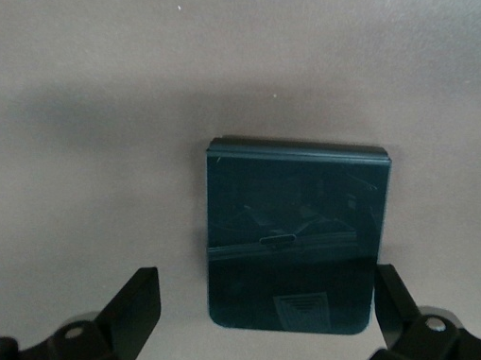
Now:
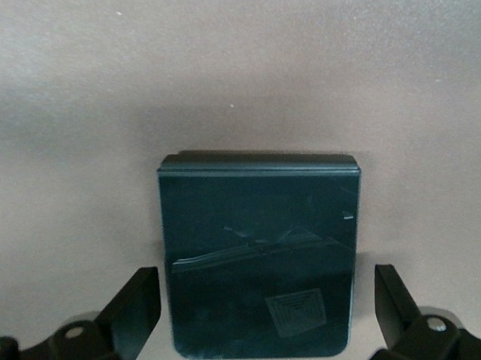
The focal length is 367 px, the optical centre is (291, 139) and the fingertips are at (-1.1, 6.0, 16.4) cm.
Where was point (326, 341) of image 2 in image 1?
[349, 319]
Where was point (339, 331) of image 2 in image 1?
[361, 310]
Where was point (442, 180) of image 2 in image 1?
[466, 175]
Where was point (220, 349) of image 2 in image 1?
[250, 320]
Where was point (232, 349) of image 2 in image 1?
[261, 321]
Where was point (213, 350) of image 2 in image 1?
[243, 320]
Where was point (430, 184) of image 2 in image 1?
[454, 179]
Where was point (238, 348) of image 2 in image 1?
[266, 320]
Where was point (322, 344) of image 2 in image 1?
[345, 322]
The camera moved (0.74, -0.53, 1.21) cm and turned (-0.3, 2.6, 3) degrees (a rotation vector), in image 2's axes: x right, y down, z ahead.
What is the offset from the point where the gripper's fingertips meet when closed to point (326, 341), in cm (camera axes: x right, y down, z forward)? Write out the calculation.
In image 1: (349, 319)
Lens distortion: small
Corrected for the turn = (349, 319) rotated by (0.3, -2.6, -3) degrees = (341, 313)
Shift in y = 313 - 341 = -28 px
Pixels from centre = 313 - 139 = 174 px
Depth = (focal length · move down - pixels from centre · move ahead) / shift = (367 · (-0.53) - 174 · 1.21) / (-28) = (-194.51 - 210.54) / (-28) = -405.05 / (-28) = 14.5 cm
Right of the camera = (x - centre x) · depth / focal length = (326 - 291) · 14.5 / 367 = 1.4 cm
Down from the camera = (y - centre y) · depth / focal length = (341 - 139) · 14.5 / 367 = 8.0 cm
From the fingertips = (right, down, depth) - fingertips = (1.4, 8.0, 14.5) - (-1.1, 6.0, 16.4) = (2.5, 2.0, -1.9) cm
Between the fingers? no
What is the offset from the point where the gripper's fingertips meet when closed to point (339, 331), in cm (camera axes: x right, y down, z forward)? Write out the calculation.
In image 1: (361, 310)
Lens distortion: small
Corrected for the turn = (361, 310) rotated by (0.3, -2.6, -3) degrees = (352, 303)
Shift in y = 303 - 331 = -28 px
Pixels from centre = 303 - 139 = 164 px
Depth = (focal length · move down - pixels from centre · move ahead) / shift = (367 · (-0.53) - 164 · 1.21) / (-28) = (-194.51 - 198.44) / (-28) = -392.95 / (-28) = 14.0 cm
Right of the camera = (x - centre x) · depth / focal length = (339 - 291) · 14.0 / 367 = 1.8 cm
Down from the camera = (y - centre y) · depth / focal length = (331 - 139) · 14.0 / 367 = 7.3 cm
From the fingertips = (right, down, depth) - fingertips = (1.8, 7.3, 14.0) - (-1.1, 6.0, 16.4) = (2.9, 1.3, -2.4) cm
Between the fingers? maybe
